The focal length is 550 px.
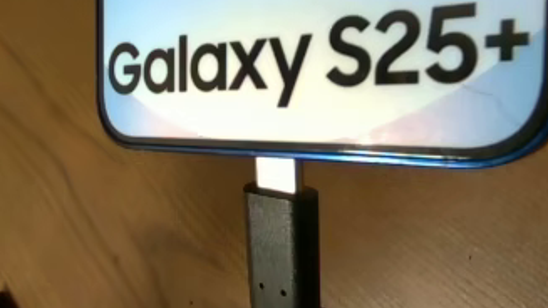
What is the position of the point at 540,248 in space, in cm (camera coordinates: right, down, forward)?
(13.6, 4.9, 27.6)

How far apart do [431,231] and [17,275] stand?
1.430 ft

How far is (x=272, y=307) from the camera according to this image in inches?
3.41

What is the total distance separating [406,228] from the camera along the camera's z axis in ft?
1.051

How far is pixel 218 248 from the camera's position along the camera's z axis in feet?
1.318

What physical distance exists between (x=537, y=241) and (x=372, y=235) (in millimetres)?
92

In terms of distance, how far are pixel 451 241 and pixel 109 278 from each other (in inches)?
11.74

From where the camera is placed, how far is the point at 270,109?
0.079 meters

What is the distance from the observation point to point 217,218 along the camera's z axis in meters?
0.408

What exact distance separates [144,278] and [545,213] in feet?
0.997

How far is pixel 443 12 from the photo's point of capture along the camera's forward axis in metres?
0.067

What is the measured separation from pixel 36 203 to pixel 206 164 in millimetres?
238

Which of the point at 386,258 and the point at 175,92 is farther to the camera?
the point at 386,258

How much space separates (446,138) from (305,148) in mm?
19

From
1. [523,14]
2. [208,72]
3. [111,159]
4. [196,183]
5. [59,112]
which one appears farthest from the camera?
[59,112]

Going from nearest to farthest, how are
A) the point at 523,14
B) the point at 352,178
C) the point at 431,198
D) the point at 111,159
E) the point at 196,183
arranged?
the point at 523,14
the point at 431,198
the point at 352,178
the point at 196,183
the point at 111,159

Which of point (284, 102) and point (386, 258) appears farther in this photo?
point (386, 258)

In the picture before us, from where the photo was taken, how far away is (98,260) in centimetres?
48.1

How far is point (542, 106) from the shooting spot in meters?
0.062

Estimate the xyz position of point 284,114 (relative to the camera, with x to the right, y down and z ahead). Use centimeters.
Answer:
(0.1, -0.6, 7.8)

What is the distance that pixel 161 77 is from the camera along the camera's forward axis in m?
0.088

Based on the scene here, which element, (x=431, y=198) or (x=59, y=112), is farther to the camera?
(x=59, y=112)

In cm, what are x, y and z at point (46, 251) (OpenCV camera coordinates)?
(-22.4, 9.6, 53.0)
